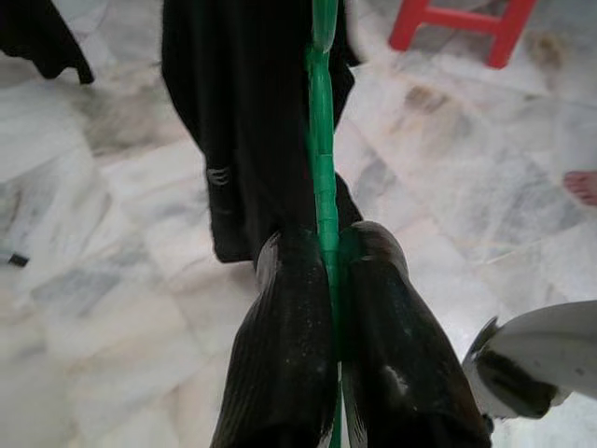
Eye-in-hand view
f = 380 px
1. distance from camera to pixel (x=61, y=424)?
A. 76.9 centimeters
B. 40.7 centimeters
A
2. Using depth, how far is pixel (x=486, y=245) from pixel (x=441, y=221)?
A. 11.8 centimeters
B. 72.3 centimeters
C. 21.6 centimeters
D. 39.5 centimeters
A
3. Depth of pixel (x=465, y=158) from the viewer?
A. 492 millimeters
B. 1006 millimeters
B
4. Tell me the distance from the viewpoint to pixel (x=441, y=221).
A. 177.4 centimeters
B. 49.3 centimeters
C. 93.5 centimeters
C
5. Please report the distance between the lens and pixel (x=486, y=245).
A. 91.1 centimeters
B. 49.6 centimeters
A
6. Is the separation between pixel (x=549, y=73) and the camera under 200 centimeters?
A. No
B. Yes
B
